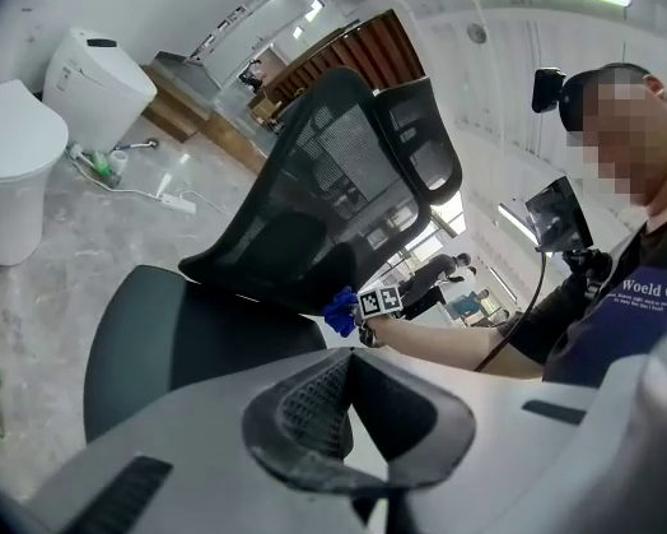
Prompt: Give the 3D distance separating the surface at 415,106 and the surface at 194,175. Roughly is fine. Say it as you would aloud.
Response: one hundred sixty-one centimetres

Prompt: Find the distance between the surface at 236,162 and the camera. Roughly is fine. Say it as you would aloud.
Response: one hundred ninety-three centimetres

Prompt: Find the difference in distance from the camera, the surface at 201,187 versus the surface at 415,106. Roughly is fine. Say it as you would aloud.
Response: ninety-four centimetres

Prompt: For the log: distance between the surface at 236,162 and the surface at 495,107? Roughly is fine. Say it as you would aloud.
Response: three hundred twenty-five centimetres

